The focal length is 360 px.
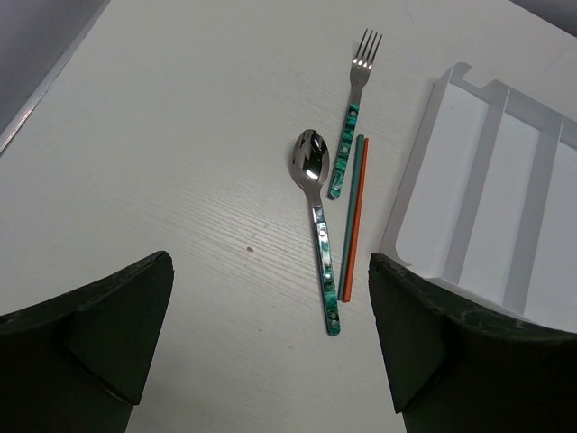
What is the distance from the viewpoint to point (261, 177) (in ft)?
1.241

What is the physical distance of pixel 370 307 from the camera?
370 mm

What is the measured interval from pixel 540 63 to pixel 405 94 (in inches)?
9.05

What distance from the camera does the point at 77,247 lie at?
329 mm

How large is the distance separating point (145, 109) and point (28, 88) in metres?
0.115

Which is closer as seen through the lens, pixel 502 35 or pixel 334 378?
pixel 334 378

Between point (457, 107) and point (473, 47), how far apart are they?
0.104 m

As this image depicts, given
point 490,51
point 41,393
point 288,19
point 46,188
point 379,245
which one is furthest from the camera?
point 490,51

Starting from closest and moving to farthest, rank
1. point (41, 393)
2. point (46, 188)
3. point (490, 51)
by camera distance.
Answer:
point (41, 393)
point (46, 188)
point (490, 51)

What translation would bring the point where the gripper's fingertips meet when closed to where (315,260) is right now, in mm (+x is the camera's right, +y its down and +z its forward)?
(40, 25, 221)

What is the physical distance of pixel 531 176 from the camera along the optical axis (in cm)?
44.5

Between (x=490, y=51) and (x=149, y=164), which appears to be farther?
(x=490, y=51)

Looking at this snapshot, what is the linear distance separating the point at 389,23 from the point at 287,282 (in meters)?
0.361

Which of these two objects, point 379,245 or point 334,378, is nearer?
point 334,378

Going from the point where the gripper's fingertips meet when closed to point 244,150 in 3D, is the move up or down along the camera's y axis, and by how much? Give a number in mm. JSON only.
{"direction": "up", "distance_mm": 92}

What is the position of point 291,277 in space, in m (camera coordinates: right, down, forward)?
(0.010, 0.058, 0.362)

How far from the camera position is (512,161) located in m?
0.446

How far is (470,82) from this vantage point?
44.7 cm

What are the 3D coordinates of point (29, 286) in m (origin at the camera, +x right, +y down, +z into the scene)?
(-0.227, 0.060, 0.314)

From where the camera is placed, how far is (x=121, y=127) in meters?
0.361

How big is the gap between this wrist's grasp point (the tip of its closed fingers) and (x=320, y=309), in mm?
228

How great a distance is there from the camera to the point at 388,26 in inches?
17.99

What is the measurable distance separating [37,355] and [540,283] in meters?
0.496

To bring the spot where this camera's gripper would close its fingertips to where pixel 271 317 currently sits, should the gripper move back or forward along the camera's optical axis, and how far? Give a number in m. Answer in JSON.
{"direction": "forward", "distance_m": 0.200}

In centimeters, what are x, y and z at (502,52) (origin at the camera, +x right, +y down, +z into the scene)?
(30.7, -23.3, 48.7)

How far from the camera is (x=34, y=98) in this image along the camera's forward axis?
0.352 m

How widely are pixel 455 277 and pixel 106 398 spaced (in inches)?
14.57
